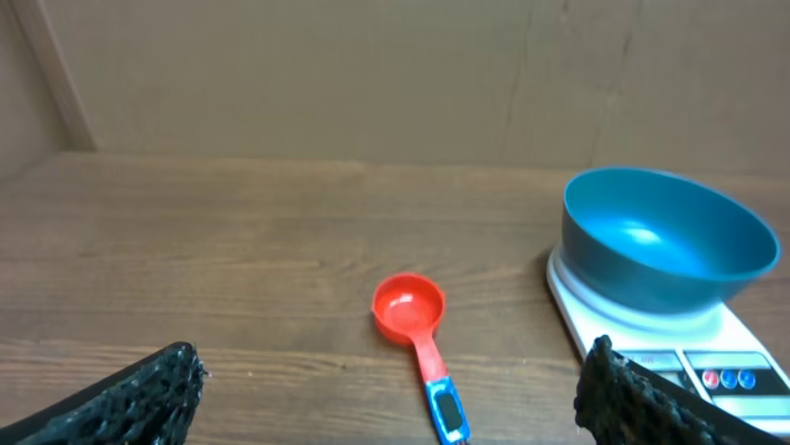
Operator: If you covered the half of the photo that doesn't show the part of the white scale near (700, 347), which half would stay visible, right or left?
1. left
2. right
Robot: 2. right
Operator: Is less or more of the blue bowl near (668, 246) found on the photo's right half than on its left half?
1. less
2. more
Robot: 2. more
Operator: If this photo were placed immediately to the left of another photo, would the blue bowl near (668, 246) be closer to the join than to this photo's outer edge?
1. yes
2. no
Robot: 1. yes
